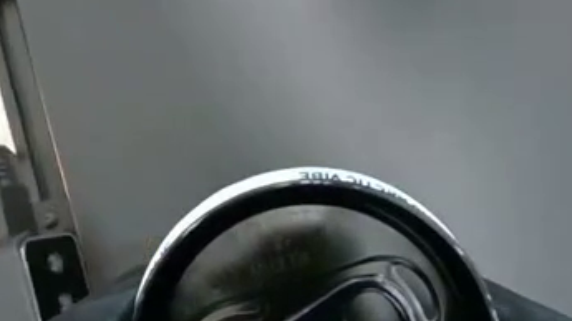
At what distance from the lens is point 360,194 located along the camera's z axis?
0.277 ft

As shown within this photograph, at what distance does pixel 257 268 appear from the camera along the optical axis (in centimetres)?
8.3

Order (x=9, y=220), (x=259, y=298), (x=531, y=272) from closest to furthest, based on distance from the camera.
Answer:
(x=259, y=298) → (x=9, y=220) → (x=531, y=272)

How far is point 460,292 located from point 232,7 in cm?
19.0

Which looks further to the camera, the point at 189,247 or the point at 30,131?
the point at 30,131

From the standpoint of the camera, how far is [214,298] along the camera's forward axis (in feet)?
0.270

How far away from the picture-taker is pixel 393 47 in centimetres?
24.0

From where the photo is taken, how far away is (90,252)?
238 millimetres

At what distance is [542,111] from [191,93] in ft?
0.498

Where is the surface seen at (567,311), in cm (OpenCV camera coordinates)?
(11.8, 6.4, 23.0)

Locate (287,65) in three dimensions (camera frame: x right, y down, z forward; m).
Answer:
(0.000, -0.042, 0.241)

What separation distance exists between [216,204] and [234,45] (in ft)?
0.558

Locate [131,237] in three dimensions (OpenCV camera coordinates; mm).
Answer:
(-70, 35, 238)

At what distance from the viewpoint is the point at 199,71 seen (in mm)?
243

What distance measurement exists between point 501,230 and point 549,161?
0.117ft

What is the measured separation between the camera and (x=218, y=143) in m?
0.240

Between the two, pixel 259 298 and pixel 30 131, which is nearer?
pixel 259 298

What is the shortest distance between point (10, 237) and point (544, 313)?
18.9cm

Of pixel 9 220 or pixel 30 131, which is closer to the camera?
pixel 9 220

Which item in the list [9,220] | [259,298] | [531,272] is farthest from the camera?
[531,272]

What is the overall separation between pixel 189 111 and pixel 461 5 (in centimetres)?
12.7

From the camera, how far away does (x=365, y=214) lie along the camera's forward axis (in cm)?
8.4

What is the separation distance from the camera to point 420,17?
0.241 m
